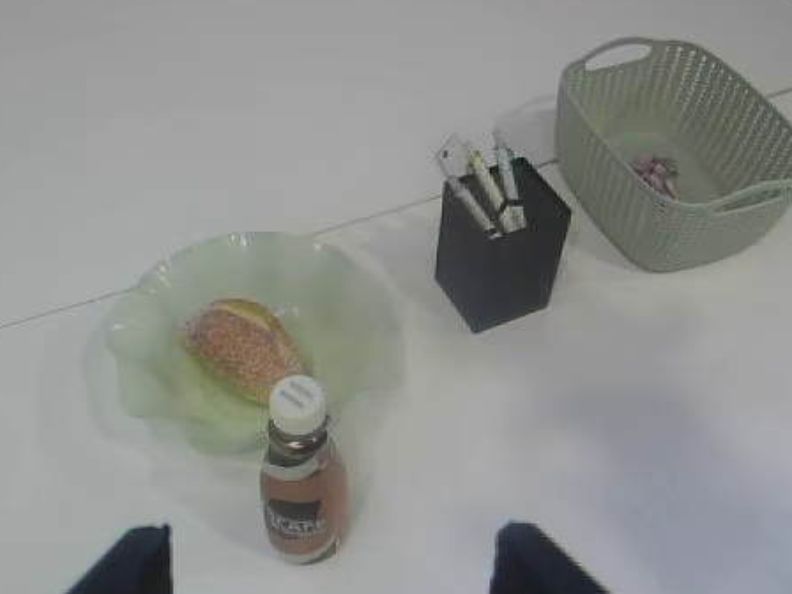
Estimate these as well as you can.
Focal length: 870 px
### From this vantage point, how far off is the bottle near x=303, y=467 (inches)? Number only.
20.2

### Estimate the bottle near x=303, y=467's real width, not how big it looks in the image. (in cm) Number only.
5.0

